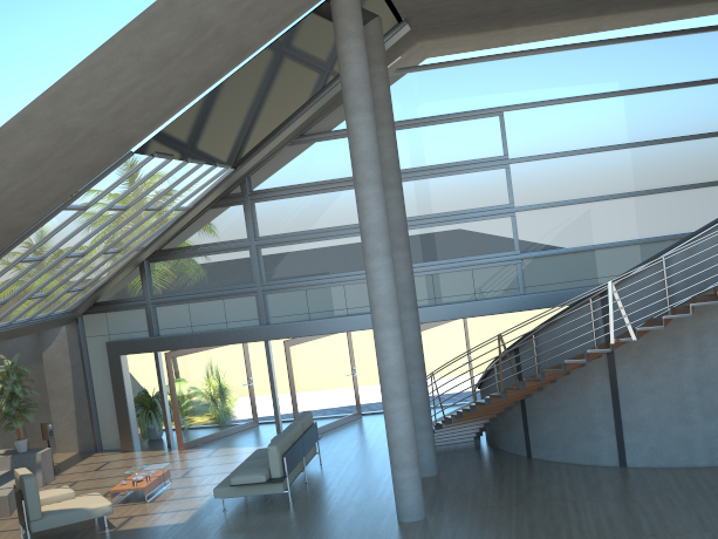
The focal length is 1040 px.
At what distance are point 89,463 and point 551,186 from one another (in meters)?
10.4

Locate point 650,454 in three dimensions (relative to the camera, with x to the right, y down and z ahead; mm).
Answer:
(4103, 2595, 14515)

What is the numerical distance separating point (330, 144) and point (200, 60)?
24.8ft

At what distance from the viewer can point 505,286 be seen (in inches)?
764

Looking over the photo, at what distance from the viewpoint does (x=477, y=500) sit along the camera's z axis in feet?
45.9

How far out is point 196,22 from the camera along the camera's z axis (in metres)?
11.1

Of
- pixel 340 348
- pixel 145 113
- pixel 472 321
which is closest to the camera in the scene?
pixel 145 113

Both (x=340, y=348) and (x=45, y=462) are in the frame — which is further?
(x=340, y=348)

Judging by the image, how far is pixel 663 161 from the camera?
19.3 metres

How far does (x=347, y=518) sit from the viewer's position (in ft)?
45.8

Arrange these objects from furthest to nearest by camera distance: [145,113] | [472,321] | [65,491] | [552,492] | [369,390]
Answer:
1. [472,321]
2. [369,390]
3. [65,491]
4. [552,492]
5. [145,113]

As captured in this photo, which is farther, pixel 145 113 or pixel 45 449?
pixel 45 449

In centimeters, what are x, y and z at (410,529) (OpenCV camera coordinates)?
(65, 330, 1308)

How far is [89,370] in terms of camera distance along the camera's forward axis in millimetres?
21529

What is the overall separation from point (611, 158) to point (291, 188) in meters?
6.02

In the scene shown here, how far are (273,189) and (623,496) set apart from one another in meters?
9.48

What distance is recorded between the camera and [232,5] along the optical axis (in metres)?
11.3

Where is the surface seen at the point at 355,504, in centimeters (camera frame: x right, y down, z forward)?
(-5, 333, 1463)

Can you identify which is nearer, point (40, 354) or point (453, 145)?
point (453, 145)

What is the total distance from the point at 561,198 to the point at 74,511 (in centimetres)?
1023

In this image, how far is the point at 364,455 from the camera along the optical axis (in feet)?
58.4

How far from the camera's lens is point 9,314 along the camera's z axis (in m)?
17.6

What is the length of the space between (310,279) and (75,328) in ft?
17.4
